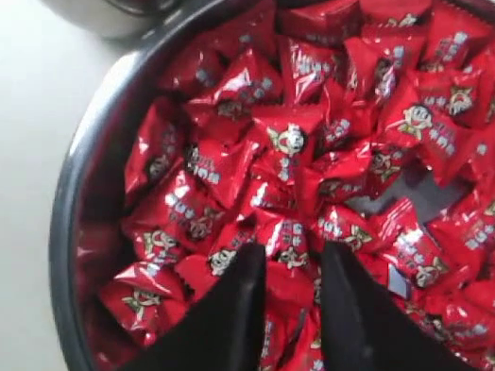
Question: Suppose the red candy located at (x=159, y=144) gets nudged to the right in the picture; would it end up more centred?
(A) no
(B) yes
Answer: (B) yes

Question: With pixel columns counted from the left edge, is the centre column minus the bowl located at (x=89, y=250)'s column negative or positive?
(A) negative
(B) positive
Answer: (B) positive

